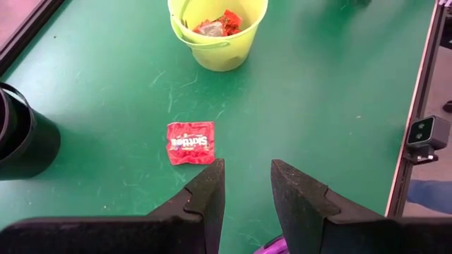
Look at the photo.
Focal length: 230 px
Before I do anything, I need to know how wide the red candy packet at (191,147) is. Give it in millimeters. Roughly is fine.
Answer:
76 mm
